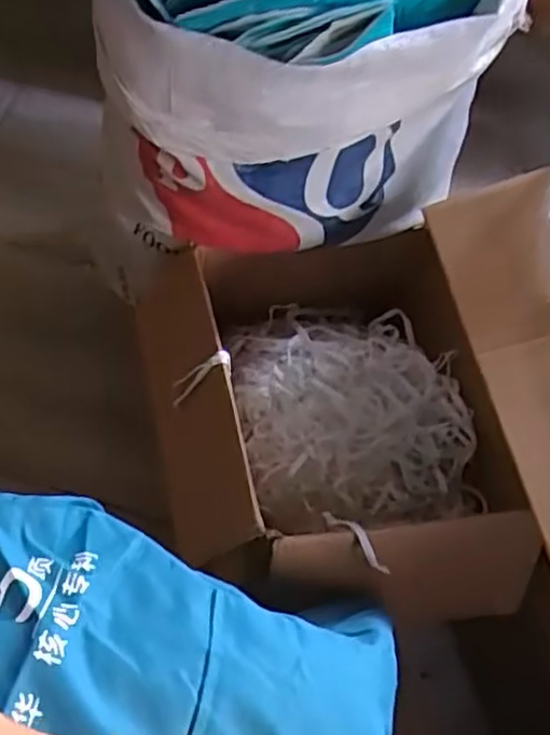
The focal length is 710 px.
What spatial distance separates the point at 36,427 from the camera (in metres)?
0.97

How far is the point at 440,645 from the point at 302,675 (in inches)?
22.14

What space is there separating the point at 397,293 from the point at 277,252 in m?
0.18

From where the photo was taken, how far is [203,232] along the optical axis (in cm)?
77.0

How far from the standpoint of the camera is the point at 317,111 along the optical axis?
0.59m

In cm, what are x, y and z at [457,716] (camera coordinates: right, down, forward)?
(21.3, 41.9, 86.6)

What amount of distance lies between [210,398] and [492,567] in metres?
0.31

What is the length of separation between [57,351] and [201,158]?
0.51m

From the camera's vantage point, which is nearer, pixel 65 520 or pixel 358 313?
pixel 65 520

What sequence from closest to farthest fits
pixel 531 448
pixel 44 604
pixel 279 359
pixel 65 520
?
pixel 44 604
pixel 65 520
pixel 531 448
pixel 279 359

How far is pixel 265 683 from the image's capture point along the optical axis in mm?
410

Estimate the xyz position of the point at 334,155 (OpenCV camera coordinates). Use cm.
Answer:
(4.7, -18.1, 64.8)

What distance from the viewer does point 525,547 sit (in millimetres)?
683

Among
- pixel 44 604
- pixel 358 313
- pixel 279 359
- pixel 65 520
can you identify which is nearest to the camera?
pixel 44 604

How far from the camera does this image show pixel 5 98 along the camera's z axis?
4.279 feet

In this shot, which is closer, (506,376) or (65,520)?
(65,520)

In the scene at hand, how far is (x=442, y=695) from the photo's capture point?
88.7 cm

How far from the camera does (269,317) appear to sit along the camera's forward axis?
2.869 feet

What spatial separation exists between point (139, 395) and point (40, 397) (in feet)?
0.49

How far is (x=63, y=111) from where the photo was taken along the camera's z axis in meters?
1.29

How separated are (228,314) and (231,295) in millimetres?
35

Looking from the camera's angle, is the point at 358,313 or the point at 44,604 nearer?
the point at 44,604

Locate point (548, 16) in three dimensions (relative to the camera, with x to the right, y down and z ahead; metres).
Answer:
(0.543, -0.711, 1.612)
